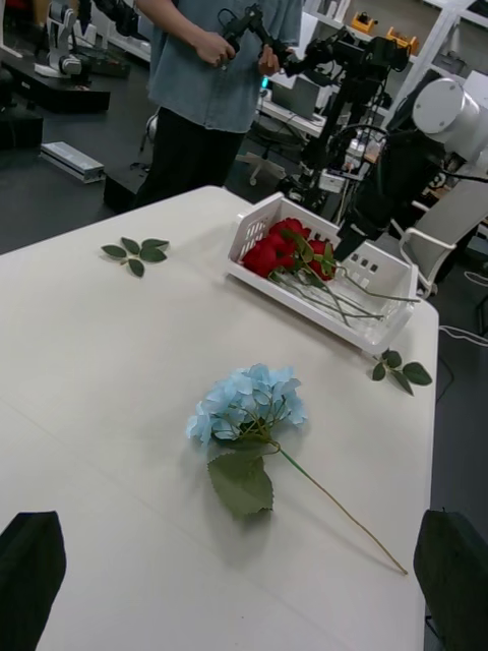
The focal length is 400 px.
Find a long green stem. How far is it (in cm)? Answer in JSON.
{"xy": [282, 451], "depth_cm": 51.6}
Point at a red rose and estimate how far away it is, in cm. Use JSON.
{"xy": [292, 225], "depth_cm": 90.2}
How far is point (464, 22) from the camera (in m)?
4.28
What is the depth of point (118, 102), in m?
4.11
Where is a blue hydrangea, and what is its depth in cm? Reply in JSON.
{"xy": [229, 408], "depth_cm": 45.2}
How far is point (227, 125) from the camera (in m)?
1.38
